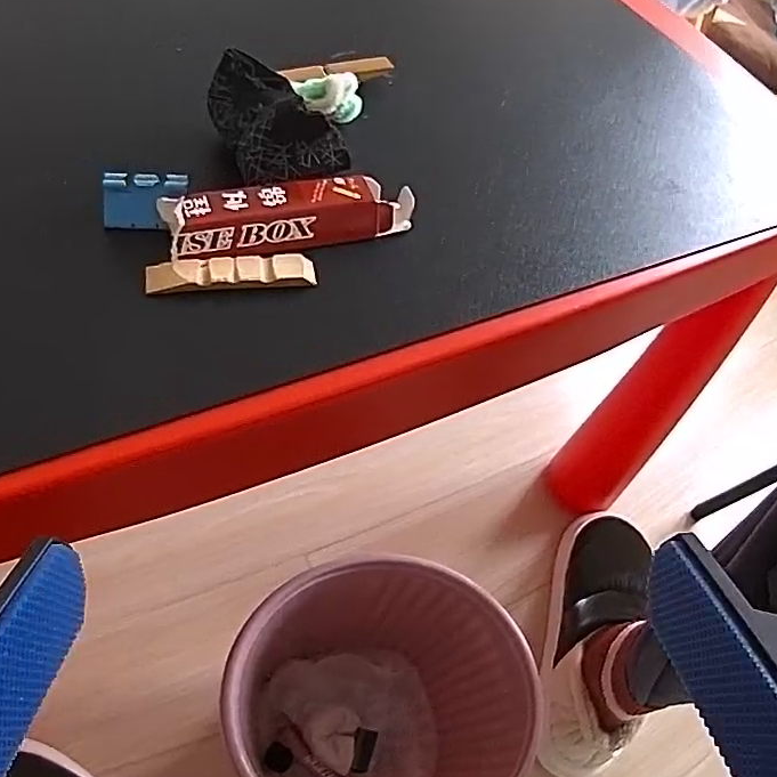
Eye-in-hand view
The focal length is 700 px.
The distance from the camera to the blue block located at (132,197) is 9.5 inches.
Out of the pink wastebasket located at (469,650) and the red carton located at (298,212), closest to the camera is the red carton.
Measured across, the red carton located at (298,212) comes to 1.0 inches.
